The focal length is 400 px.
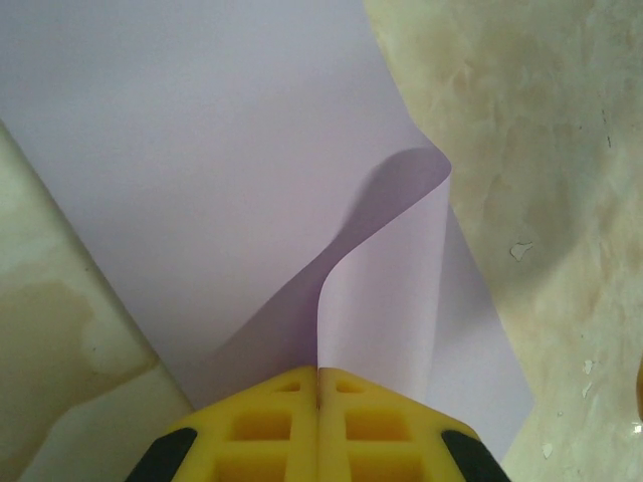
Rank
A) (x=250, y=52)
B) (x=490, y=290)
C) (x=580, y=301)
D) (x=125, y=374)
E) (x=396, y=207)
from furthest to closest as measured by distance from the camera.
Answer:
(x=580, y=301) > (x=490, y=290) > (x=396, y=207) > (x=250, y=52) > (x=125, y=374)

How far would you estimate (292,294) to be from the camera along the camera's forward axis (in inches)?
3.76

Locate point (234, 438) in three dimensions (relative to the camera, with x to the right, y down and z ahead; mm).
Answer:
(-14, 34, 69)

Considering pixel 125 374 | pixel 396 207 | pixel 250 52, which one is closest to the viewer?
pixel 125 374

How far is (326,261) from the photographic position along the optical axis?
102mm

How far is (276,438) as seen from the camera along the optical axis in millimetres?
73

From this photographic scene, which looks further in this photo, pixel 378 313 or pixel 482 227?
pixel 482 227

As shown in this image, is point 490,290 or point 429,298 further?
point 490,290

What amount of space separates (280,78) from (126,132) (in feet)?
0.14

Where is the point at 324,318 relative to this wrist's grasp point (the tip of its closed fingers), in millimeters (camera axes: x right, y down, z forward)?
(1, -16, 4)

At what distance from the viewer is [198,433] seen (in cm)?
6.3

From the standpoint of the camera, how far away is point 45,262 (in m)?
0.07

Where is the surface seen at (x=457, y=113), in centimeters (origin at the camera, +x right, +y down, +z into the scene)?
(5.1, -4.6, 13.9)

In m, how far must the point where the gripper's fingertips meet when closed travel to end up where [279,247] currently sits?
0.04

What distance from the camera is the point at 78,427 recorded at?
0.07m

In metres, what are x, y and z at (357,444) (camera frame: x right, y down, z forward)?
(0.006, 0.031, 0.060)

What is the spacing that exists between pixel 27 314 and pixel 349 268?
0.07m

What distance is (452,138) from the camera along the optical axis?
0.447 feet

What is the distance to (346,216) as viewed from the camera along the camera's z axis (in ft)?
0.35

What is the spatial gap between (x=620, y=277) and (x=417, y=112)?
160mm

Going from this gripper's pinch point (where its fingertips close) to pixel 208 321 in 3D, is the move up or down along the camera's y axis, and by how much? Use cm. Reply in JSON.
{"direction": "up", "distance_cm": 1.8}

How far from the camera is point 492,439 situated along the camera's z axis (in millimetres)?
135

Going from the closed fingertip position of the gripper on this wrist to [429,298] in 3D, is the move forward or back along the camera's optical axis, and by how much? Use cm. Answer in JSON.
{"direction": "forward", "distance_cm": 2.4}

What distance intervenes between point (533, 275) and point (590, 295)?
0.05 meters

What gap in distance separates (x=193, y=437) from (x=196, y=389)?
0.069 feet

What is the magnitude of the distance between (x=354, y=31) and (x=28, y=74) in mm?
84

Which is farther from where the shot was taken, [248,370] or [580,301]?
[580,301]
